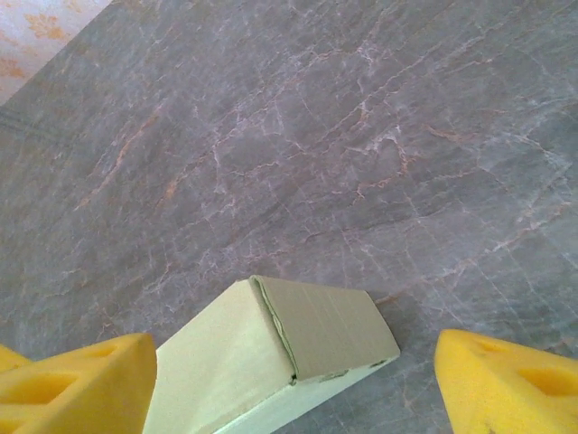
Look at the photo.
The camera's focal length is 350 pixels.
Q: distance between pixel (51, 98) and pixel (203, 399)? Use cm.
Roughly 61.9 cm.
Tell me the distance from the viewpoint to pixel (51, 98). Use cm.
Roughly 56.4 cm.
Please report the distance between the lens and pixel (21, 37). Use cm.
Roughly 56.4 cm.
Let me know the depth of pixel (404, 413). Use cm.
Roughly 18.2 cm.
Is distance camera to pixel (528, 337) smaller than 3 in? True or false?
False.
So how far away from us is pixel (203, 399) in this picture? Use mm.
Roughly 127 mm.
